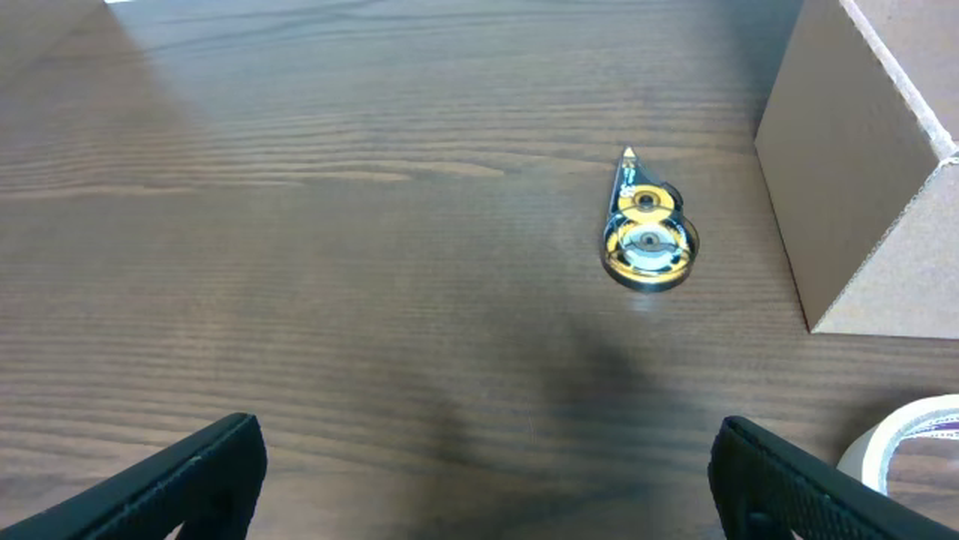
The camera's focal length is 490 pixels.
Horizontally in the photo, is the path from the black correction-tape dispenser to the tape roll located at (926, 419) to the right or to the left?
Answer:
Right
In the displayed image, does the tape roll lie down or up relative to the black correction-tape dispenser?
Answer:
Down
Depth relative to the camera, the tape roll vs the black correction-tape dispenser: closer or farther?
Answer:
Closer
